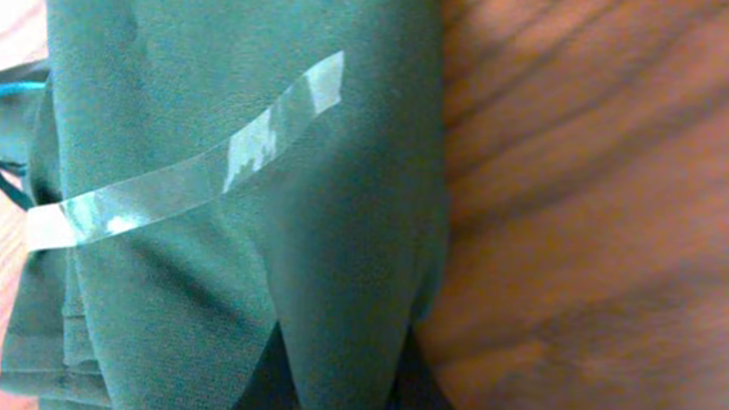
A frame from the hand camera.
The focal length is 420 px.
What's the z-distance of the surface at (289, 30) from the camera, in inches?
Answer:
4 inches
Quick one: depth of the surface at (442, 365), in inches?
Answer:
4 inches
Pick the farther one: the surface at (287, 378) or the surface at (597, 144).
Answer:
The surface at (597, 144)
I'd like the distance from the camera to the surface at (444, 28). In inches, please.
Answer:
4 inches
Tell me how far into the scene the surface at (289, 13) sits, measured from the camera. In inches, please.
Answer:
4 inches
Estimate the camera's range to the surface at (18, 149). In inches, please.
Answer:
5 inches
